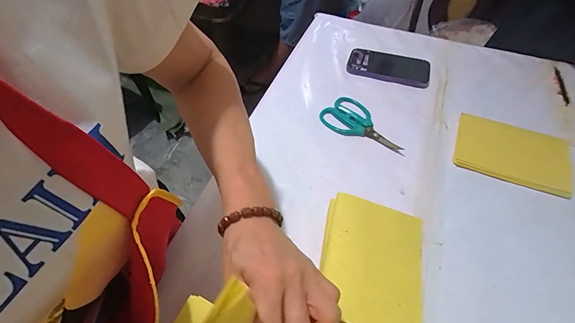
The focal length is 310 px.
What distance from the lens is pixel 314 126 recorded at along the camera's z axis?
21.31 inches

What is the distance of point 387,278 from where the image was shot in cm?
33.7

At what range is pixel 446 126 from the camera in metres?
0.55

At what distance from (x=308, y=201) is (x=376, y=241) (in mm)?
128

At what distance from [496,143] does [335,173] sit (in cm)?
27.4

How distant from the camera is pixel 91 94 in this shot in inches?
6.62

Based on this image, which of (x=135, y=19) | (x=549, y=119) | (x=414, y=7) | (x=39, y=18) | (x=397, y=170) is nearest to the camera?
(x=39, y=18)

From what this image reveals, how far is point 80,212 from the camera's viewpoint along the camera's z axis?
0.550ft

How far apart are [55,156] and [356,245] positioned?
0.30 meters

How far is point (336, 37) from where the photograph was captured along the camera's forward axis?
0.72m

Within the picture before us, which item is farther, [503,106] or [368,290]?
[503,106]

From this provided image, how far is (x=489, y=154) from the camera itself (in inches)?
19.31

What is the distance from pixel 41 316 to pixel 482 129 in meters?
0.60

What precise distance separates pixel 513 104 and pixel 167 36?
2.431 feet

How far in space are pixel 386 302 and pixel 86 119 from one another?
0.31 m

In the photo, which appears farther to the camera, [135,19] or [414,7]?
[414,7]

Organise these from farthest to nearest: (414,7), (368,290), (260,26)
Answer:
(260,26)
(414,7)
(368,290)

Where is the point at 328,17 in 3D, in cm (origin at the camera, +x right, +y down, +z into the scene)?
(10.4, -36.7, 77.8)

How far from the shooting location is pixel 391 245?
365 mm

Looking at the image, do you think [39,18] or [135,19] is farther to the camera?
[135,19]

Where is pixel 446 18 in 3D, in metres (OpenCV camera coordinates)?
(0.620, -0.558, 1.190)

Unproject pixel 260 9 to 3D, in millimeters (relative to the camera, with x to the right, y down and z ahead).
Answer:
(-148, -841, 1685)

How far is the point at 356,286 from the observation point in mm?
328
